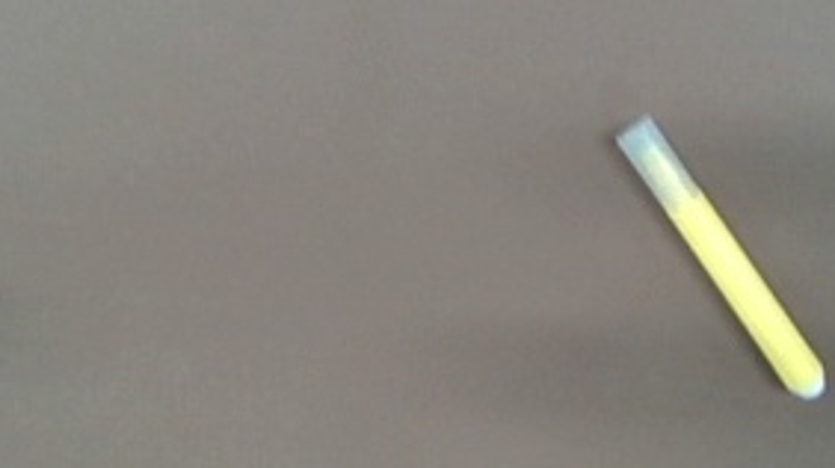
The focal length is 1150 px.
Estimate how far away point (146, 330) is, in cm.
46.3
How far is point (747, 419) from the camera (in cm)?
46.9
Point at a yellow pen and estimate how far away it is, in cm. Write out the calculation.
Position in the image: (723, 259)
Endpoints: (631, 126), (816, 395)
Span in the image = √((816 − 631)² + (395 − 126)²) = 326 px
True span ≈ 13.4 cm
Distance = focal length × true span / span in the image = 1150 × 13.4 / 326 = 47.3 cm
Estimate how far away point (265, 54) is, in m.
0.437
